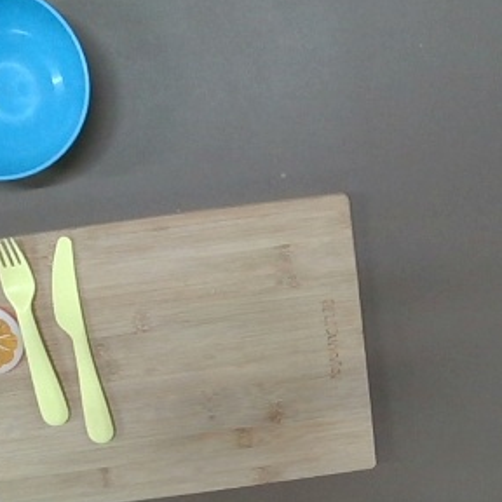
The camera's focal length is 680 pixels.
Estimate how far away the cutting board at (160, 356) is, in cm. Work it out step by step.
Actual size ≈ 23.7 cm
Edge pixels: (142, 220), (179, 495)
Apparent size = sqrt((179 - 142)^2 + (495 - 220)^2) = 277 px
Depth = focal length * actual size / apparent size = 680 * 23.7 / 277 = 58.2 cm
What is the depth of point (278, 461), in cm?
58.1
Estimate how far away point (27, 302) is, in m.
0.538
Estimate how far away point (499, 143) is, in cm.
54.8
